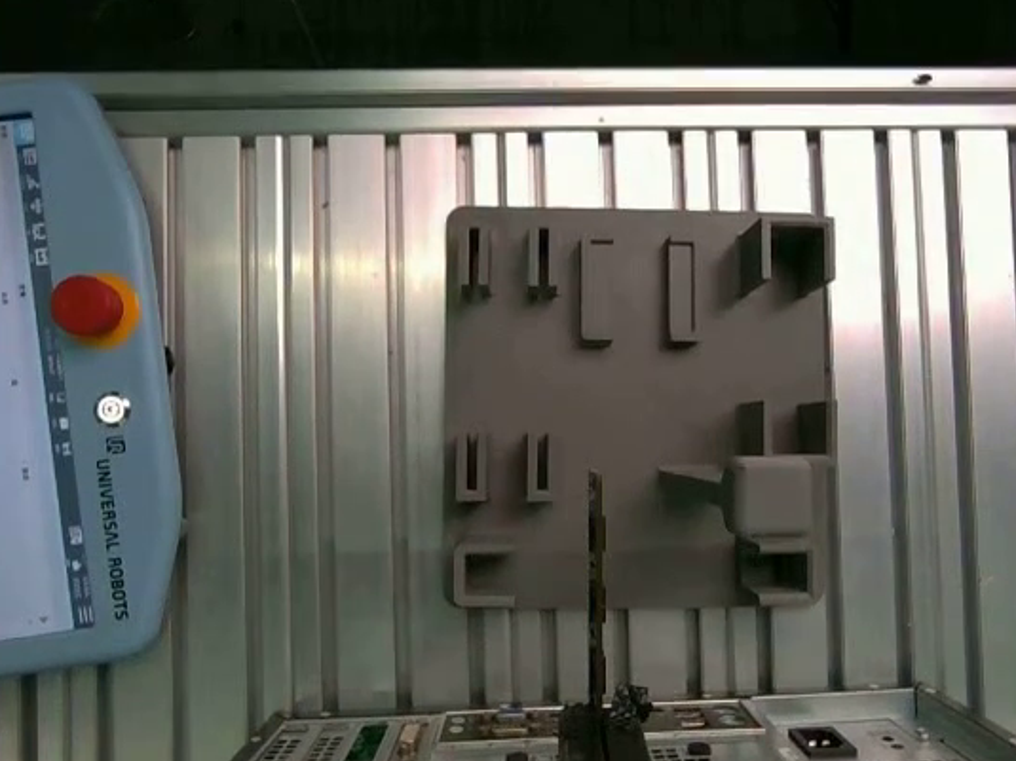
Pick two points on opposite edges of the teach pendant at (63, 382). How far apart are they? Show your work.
True size ≈ 29.2 cm
Opposite edges: (63, 80), (63, 667)
Size in the image = 667 - 80 = 587 px
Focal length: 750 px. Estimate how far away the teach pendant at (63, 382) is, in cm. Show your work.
Distance from the camera = focal length × true size / size in the image = 750 × 29.2 / 587 = 37.3 cm
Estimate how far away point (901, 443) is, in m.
0.42
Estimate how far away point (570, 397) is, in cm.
40.7
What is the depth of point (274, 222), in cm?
40.9
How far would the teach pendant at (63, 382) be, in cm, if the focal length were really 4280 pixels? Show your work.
Distance from the camera = focal length × true size / size in the image = 4280 × 29.2 / 587 = 212.9 cm
